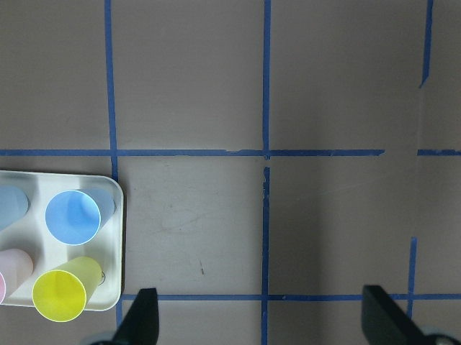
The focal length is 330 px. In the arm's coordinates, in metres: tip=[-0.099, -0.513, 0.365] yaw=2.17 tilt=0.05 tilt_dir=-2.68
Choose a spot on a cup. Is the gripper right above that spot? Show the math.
Cup: at (75, 213)
Where the gripper would land: (241, 193)
Gap right in the picture: about -0.250 m
Gap up in the picture: about -0.022 m
Picture right, in the arm's axes = (cos(yaw), sin(yaw)) = (cos(2.17), sin(2.17)) = (-0.564, 0.826)
Picture up, in the arm's axes = (-sin(yaw), cos(yaw)) = (-0.826, -0.564)
Move = gap right * picture right + gap up * picture up = -0.250 * (-0.564, 0.826) + (-0.022) * (-0.826, -0.564) = (0.159, -0.194) m
New position = tip + move = (-0.099, -0.513) + (0.159, -0.194) = (0.060, -0.707) m
Length of the move = sqrt(0.159^2 + (-0.194)^2) = 0.251 m
Lined up (within 0.02 m)? 0.251 >= 0.02, so no
